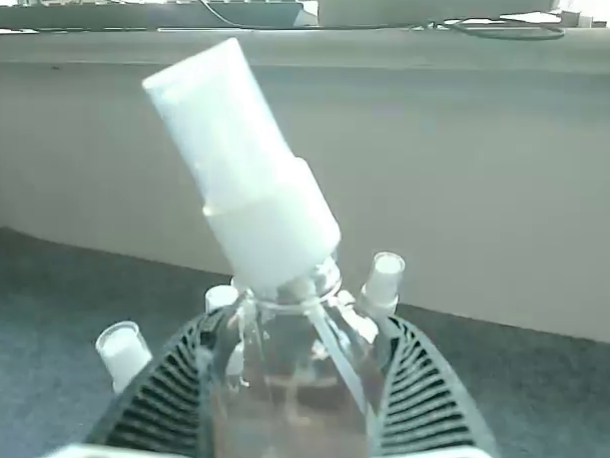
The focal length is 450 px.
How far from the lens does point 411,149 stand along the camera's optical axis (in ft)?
1.354

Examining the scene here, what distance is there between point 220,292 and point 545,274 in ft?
1.048

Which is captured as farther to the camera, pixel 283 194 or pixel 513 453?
pixel 513 453

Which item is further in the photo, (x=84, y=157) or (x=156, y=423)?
(x=84, y=157)

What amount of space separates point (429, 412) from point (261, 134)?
63 millimetres

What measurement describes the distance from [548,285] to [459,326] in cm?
8.9

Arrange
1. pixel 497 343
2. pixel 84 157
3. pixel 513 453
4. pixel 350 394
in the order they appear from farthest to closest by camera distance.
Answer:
1. pixel 84 157
2. pixel 497 343
3. pixel 513 453
4. pixel 350 394

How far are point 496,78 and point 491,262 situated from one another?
0.165 meters

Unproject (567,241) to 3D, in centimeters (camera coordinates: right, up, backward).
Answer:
(23.1, -1.1, -39.2)

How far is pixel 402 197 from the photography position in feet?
1.420

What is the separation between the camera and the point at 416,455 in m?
0.078

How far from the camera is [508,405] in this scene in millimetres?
343

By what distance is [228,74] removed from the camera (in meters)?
0.085

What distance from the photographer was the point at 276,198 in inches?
3.53

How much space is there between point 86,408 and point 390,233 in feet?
0.993

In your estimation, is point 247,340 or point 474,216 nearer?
point 247,340

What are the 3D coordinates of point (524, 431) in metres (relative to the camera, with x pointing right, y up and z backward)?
(0.158, -0.146, -0.321)

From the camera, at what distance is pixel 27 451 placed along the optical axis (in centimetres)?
31.6

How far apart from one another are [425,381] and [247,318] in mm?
41

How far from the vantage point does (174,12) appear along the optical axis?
426 millimetres

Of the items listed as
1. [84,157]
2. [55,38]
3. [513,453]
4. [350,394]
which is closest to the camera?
[350,394]

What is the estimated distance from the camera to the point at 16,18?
0.496 metres

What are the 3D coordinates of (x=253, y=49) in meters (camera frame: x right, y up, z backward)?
(-0.045, 0.160, -0.407)
